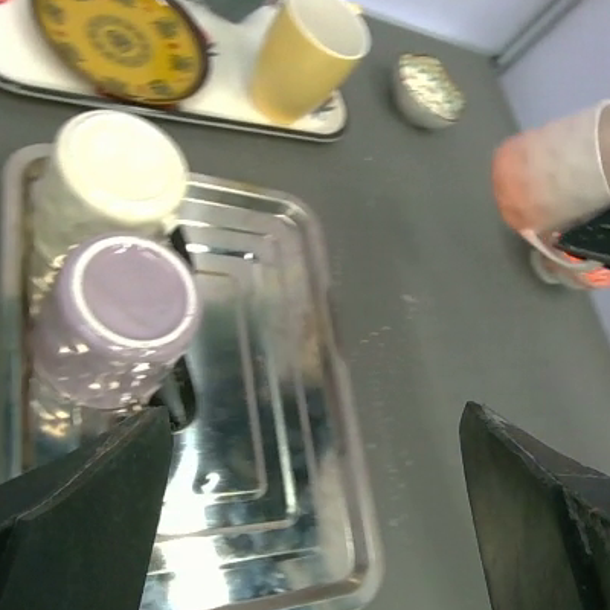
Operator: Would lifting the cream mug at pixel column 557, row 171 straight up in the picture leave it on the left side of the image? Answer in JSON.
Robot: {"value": "no"}
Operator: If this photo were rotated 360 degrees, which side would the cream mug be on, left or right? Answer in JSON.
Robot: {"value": "right"}
